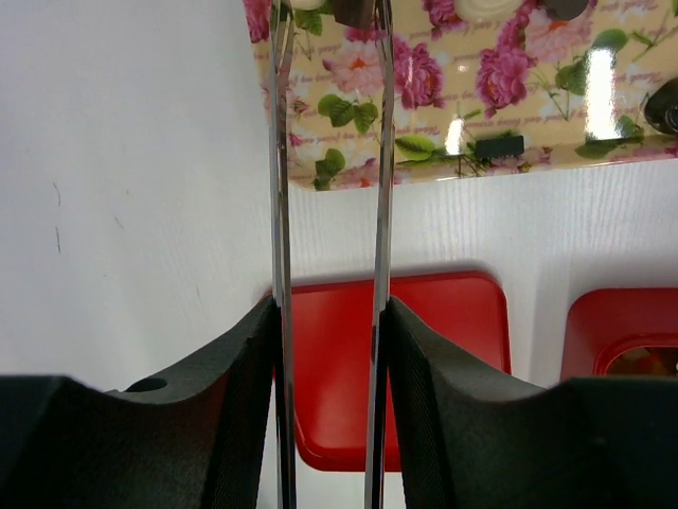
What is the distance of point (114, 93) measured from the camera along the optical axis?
0.28 meters

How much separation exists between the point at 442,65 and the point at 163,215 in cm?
22.1

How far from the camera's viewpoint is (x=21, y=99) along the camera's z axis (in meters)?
0.29

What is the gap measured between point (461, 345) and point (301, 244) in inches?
5.52

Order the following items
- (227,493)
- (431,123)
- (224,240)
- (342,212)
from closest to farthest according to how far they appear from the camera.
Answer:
(227,493)
(431,123)
(342,212)
(224,240)

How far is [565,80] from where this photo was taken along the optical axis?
22.5 cm

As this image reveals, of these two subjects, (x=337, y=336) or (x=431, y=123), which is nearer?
(x=431, y=123)

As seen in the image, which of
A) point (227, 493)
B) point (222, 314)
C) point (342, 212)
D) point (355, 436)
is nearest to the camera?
point (227, 493)

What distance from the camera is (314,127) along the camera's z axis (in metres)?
0.26

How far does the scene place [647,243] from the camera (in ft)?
0.84

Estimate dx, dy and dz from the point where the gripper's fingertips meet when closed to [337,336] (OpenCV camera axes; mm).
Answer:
(1, 45, 179)

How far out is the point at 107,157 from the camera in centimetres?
30.2

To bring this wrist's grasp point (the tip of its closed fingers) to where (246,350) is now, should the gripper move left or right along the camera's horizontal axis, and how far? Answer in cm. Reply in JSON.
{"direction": "left", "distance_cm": 1.8}

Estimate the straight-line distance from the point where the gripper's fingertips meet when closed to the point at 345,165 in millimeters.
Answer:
143

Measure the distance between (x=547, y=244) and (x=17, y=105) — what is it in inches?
15.06

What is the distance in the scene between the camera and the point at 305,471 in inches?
15.82

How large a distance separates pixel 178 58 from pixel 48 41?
0.09 metres

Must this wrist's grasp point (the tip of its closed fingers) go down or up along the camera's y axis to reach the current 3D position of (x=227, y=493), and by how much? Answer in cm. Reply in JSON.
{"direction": "down", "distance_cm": 2.5}

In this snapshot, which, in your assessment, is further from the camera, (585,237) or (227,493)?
(585,237)

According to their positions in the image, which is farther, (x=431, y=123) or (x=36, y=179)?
(x=36, y=179)

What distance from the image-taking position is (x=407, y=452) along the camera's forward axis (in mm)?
94

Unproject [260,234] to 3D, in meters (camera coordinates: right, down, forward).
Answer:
(-0.058, -0.016, 0.305)

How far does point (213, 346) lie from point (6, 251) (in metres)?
0.37

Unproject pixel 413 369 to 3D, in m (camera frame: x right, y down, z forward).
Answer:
(0.016, 0.025, 0.091)

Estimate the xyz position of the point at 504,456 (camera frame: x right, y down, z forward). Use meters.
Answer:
(0.020, 0.024, 0.049)

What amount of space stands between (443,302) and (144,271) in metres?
0.24

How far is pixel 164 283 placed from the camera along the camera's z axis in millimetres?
340
